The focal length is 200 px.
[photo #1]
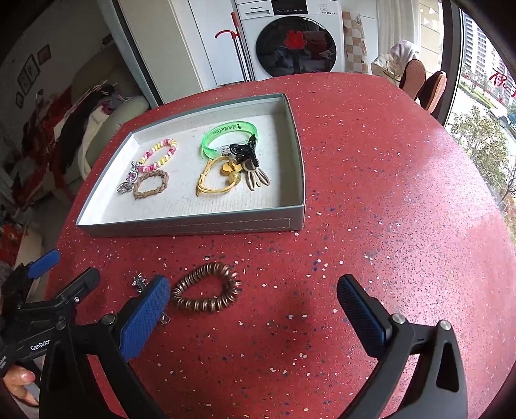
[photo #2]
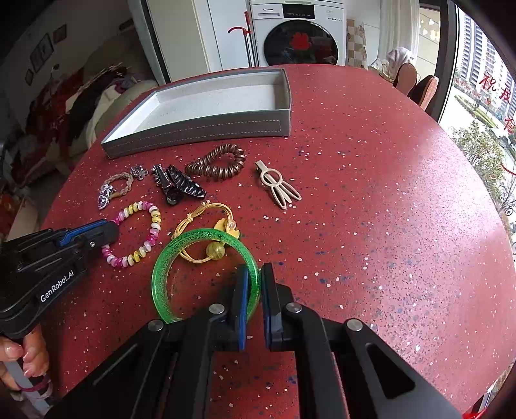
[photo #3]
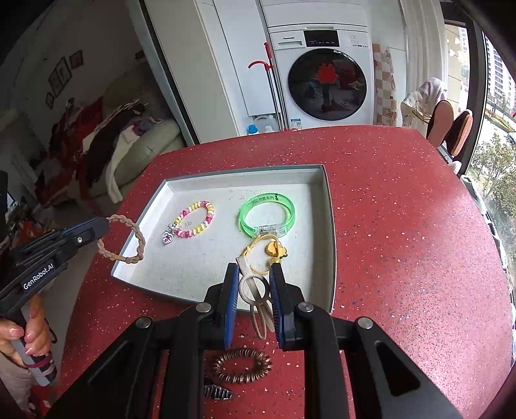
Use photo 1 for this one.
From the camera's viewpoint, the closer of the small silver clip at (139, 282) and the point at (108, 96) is the small silver clip at (139, 282).
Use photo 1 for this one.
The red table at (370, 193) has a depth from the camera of 17.4 centimetres.
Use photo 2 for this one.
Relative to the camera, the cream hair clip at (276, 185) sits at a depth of 17.1 centimetres.
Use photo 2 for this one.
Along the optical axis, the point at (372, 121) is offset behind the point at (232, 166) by 4.4 centimetres.
